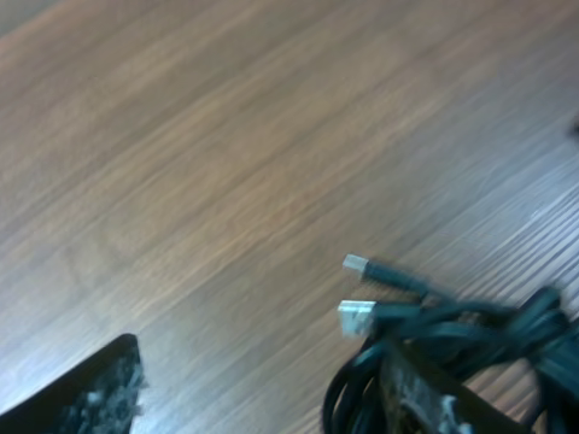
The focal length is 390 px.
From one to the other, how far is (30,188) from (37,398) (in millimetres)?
368

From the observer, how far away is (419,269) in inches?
12.13

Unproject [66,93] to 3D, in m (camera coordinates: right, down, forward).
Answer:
(-0.233, -0.129, 0.393)

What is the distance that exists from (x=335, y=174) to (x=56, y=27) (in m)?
0.365

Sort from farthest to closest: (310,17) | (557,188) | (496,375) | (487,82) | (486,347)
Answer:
1. (310,17)
2. (487,82)
3. (557,188)
4. (496,375)
5. (486,347)

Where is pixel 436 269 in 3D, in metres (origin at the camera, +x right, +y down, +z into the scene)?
(0.112, 0.040, 0.307)

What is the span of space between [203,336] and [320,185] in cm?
15.7

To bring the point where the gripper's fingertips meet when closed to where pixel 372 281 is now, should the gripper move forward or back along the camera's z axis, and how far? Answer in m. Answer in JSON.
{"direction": "forward", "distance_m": 0.212}

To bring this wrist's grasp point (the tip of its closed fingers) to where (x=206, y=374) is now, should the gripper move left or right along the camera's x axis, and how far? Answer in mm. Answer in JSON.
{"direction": "left", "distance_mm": 56}

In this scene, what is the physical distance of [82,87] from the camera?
1.295 feet

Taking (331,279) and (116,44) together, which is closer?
(331,279)

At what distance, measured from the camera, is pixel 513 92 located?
0.354 meters

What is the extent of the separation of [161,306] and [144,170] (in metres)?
0.127

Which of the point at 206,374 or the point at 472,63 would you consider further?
the point at 472,63

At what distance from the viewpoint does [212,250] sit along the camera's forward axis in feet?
1.065

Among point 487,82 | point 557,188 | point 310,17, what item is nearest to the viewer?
point 557,188

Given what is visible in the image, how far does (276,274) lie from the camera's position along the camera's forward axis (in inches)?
12.37

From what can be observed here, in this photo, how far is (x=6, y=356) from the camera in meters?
0.306

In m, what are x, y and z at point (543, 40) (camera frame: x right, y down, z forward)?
(0.233, -0.162, 0.371)

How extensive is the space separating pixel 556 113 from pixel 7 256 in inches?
19.57

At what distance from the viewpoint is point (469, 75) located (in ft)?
1.192

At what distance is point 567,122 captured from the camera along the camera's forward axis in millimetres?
341

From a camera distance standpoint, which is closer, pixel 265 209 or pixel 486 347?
pixel 486 347

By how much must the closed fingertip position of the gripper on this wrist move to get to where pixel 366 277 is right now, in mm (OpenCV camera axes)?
(66, 14, 214)

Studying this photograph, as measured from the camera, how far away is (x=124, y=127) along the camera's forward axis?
1.225ft

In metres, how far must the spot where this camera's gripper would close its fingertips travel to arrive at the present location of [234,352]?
0.216

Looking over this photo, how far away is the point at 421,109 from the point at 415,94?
0.016 m
